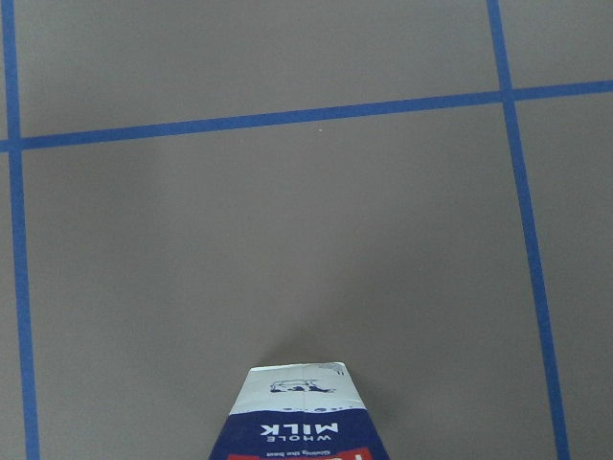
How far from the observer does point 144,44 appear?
1.181ft

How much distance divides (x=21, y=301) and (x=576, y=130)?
0.463 m

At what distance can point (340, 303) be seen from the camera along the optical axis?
1.148ft

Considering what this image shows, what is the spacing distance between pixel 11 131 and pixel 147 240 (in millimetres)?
139

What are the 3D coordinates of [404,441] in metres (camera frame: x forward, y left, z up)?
(0.344, -0.075, -0.161)

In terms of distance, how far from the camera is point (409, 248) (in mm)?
355

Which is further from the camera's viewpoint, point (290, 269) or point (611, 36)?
point (611, 36)

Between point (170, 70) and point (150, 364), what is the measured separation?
233 millimetres

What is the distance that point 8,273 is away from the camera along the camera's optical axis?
0.343 m

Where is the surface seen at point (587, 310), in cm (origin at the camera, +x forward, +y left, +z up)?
(35.5, -22.4, -6.2)

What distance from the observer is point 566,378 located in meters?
0.351

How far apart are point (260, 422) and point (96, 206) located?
22.2cm

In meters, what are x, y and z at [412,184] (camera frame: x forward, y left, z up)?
(0.359, -0.085, 0.039)

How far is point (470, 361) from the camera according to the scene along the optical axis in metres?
0.350

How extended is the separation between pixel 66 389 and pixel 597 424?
1.355 feet

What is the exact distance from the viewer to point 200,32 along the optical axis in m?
0.362

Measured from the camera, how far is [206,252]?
0.349 meters

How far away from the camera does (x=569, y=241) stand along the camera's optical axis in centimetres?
35.9

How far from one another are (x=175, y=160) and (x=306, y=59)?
0.439 feet

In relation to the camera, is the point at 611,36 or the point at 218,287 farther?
the point at 611,36
